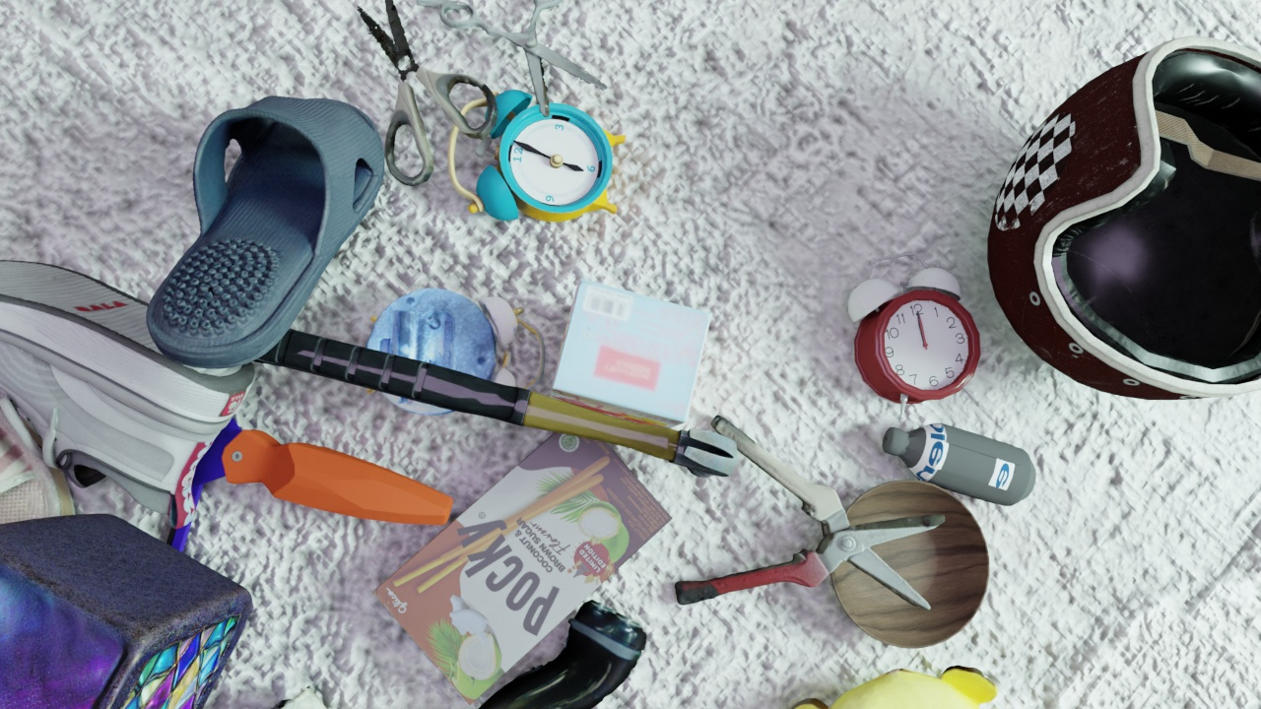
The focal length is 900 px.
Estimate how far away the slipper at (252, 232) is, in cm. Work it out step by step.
Edges: (310, 98), (226, 367)
True size parallel to the image plane ≈ 17.9 cm
Size in pixels = √((310 − 226)² + (367 − 98)²) = 282 px
Depth = focal length × true size ÷ size in pixels = 900 × 17.9 ÷ 282 = 57.1 cm
